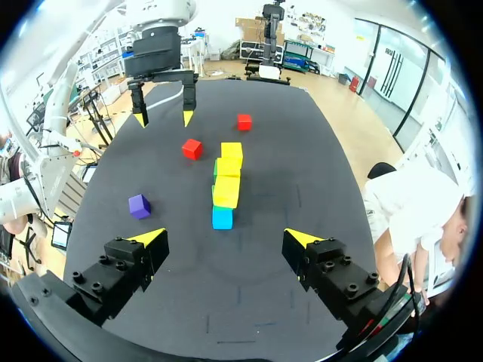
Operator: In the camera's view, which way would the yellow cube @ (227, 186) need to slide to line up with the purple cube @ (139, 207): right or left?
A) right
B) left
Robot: B
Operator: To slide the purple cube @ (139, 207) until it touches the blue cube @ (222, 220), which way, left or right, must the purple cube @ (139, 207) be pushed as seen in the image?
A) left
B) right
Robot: B
